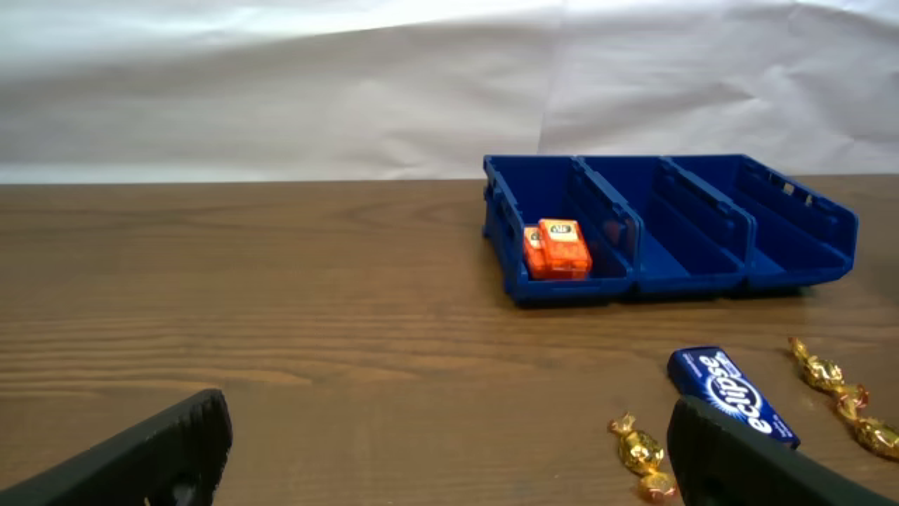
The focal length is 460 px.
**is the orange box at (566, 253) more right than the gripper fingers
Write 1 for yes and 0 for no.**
1

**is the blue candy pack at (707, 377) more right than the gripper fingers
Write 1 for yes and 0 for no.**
1

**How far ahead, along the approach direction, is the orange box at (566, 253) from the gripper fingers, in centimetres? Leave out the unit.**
28.0

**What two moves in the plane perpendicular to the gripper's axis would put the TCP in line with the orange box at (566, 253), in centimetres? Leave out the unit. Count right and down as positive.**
[8.9, 9.8]

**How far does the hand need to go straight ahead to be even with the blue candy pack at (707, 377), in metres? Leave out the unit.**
0.172

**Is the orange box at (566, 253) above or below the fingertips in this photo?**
above

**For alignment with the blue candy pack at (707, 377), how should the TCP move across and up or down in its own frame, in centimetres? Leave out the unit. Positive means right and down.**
[16.6, 13.2]

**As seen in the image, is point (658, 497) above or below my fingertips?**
below

